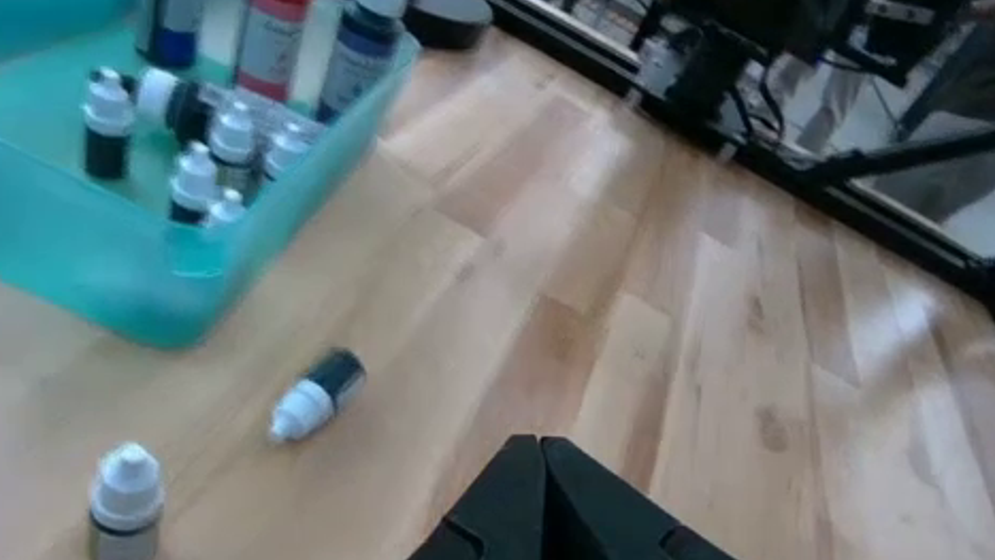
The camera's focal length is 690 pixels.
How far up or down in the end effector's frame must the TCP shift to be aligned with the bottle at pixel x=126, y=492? Down by 1.8 in.
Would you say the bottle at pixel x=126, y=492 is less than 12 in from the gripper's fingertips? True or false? True.
